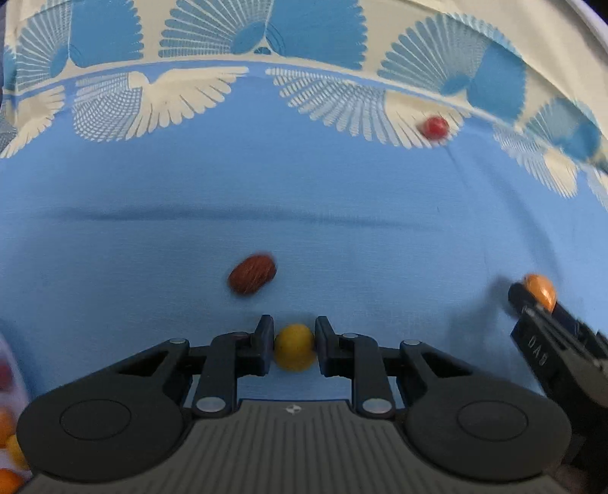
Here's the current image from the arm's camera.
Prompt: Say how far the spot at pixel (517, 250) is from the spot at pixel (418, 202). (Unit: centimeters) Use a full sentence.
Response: A straight line from the spot at pixel (517, 250) to the spot at pixel (418, 202) would be 11.6 cm long.

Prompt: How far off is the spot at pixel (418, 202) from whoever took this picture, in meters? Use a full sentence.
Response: The distance between the lens and the spot at pixel (418, 202) is 0.229 m.

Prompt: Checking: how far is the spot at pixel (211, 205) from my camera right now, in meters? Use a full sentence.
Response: From where the picture was taken, the spot at pixel (211, 205) is about 0.211 m away.

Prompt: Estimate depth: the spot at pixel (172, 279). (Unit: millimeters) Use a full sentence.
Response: The estimated depth of the spot at pixel (172, 279) from the camera is 180 mm.

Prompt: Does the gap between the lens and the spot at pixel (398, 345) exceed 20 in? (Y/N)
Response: N

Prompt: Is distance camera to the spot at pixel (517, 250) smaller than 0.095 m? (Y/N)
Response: N

